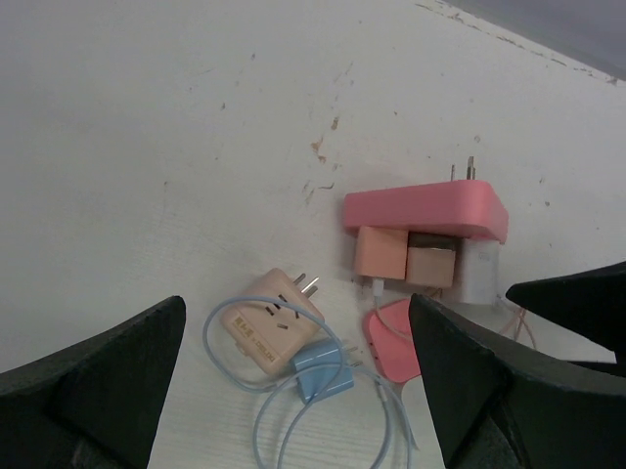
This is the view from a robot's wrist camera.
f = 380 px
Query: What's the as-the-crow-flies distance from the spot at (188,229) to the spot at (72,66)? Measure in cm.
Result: Looks like 17.2 centimetres.
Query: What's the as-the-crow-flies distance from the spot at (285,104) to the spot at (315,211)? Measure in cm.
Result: Looks like 10.9 centimetres.
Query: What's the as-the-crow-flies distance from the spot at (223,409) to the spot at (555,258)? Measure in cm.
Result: Looks like 36.8 centimetres.
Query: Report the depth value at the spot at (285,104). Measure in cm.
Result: Approximately 36.6 centimetres.
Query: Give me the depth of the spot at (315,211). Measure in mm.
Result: The depth is 353 millimetres.
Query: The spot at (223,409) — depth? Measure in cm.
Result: The depth is 30.1 centimetres.
